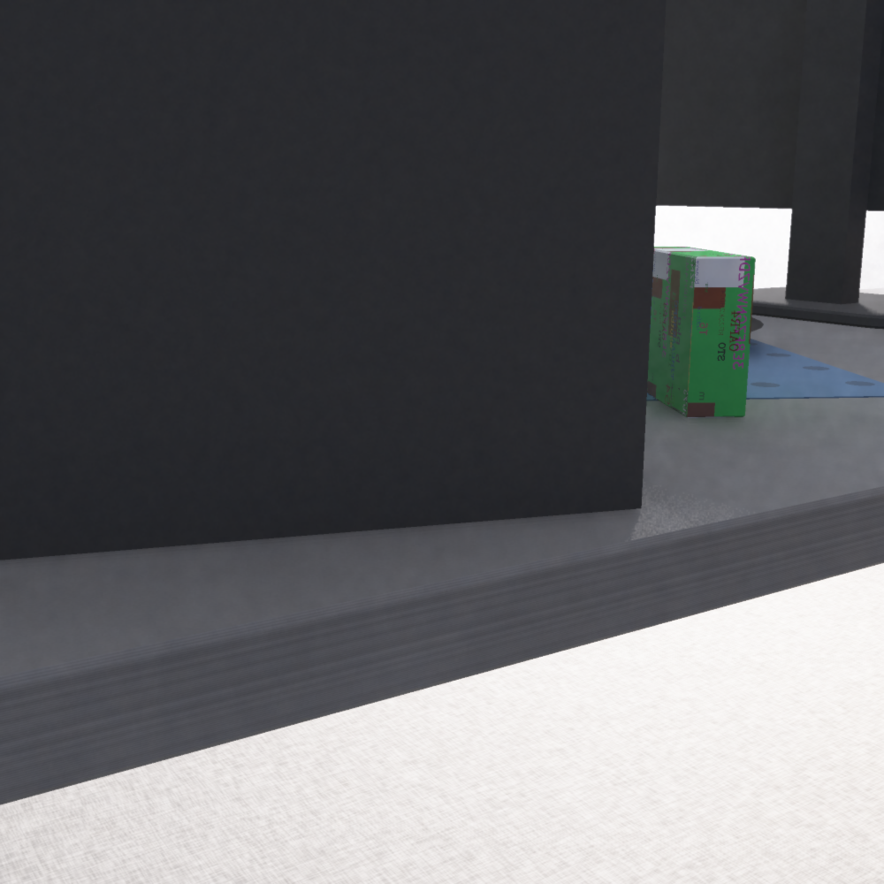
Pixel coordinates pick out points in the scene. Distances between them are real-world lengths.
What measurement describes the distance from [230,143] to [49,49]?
5.0cm

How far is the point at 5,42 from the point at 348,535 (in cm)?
16.1

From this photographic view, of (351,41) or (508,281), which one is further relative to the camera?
(508,281)

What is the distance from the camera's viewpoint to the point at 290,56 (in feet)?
1.004

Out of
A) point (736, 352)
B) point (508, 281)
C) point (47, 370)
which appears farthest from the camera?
point (736, 352)

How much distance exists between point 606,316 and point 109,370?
0.148 m

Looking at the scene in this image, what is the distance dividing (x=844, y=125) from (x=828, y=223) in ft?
0.254

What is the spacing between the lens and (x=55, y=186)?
296mm

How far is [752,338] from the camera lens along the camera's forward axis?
798 millimetres

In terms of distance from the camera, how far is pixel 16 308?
0.299 meters

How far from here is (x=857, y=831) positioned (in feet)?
4.756

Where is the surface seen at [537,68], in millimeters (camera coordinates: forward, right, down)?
(327, 28, -107)

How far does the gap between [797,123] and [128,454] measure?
2.689 feet

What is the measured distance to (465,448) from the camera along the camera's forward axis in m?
0.345

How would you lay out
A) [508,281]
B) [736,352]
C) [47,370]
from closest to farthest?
[47,370] → [508,281] → [736,352]

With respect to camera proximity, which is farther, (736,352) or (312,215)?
(736,352)

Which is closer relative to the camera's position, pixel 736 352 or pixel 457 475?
pixel 457 475

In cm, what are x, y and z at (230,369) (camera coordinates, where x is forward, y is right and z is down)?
(31.9, -5.9, -2.0)

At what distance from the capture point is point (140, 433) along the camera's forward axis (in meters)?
0.316

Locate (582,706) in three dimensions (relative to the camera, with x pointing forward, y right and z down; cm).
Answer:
(179.1, 22.0, 41.6)

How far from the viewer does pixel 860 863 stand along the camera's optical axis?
1381 millimetres

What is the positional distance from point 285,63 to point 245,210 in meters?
0.041

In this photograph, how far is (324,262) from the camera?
1.052 feet
